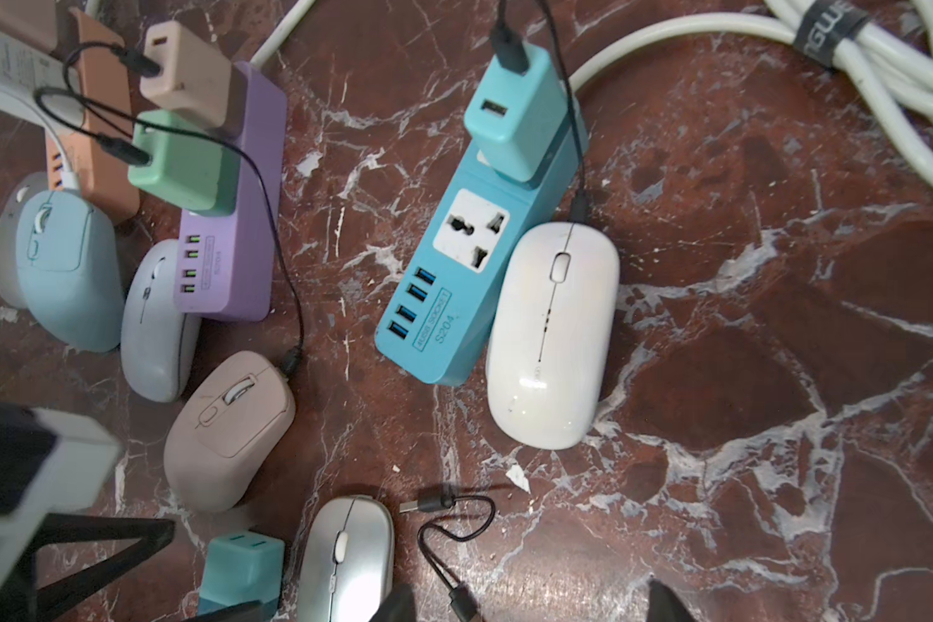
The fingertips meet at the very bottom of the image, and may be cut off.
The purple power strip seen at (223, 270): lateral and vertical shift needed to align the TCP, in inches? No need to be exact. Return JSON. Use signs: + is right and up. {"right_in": -8, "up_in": 0}
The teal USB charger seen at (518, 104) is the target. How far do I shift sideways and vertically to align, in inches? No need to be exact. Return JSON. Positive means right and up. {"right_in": 0, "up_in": 4}
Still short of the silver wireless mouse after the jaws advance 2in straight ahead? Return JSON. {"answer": true}
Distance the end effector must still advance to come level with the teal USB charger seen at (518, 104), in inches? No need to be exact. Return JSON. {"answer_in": 5}
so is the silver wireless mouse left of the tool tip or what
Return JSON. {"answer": true}
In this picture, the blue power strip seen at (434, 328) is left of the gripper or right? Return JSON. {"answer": "left"}
